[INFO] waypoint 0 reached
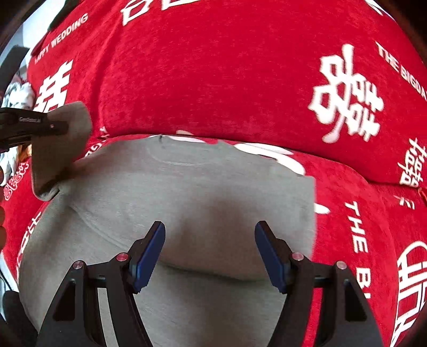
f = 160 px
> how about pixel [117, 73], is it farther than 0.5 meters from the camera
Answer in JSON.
{"estimate": false}
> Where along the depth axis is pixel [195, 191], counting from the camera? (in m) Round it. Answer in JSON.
{"estimate_m": 0.22}
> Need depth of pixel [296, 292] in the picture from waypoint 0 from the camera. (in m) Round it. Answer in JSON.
{"estimate_m": 0.05}
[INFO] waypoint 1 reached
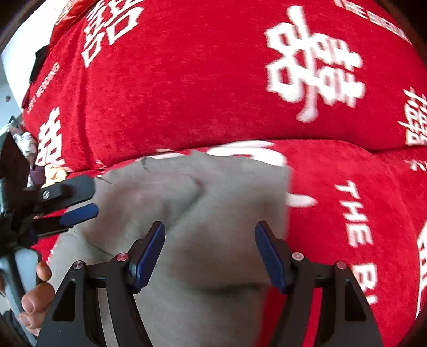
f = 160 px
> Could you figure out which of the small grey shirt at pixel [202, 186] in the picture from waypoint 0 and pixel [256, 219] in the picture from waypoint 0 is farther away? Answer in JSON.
{"estimate": "small grey shirt at pixel [202, 186] in the picture from waypoint 0"}
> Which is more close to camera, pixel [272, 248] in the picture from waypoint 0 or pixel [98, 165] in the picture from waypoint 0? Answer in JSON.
{"estimate": "pixel [272, 248] in the picture from waypoint 0"}
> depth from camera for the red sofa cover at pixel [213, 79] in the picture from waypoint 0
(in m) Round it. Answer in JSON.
{"estimate_m": 0.24}
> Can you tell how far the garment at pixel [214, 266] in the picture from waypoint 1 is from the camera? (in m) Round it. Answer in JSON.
{"estimate_m": 0.14}
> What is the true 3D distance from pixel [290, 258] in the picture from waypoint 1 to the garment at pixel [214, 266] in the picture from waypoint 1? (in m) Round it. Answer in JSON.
{"estimate_m": 0.08}
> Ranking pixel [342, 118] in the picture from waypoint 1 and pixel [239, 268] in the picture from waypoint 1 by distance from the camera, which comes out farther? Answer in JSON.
{"estimate": "pixel [342, 118] in the picture from waypoint 1"}
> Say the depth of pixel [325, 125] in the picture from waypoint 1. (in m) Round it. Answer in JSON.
{"estimate_m": 0.23}
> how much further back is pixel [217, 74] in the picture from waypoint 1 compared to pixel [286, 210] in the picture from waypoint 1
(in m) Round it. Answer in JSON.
{"estimate_m": 0.06}
